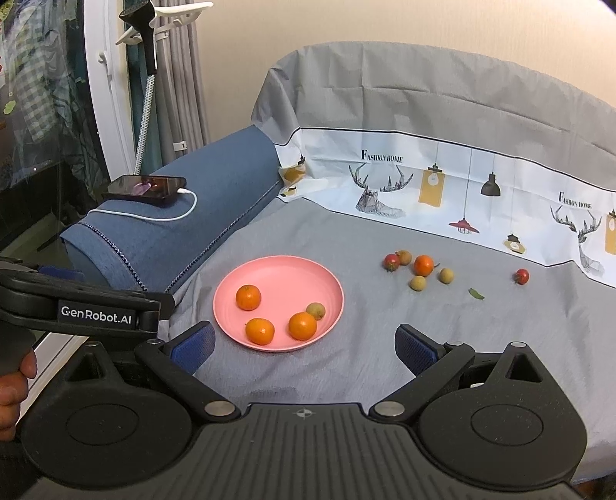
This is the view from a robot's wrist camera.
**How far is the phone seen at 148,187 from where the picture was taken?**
The depth is 43.7 centimetres.

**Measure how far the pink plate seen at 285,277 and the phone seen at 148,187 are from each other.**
roughly 29.0 centimetres

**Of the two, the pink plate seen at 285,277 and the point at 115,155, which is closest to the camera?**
the pink plate seen at 285,277

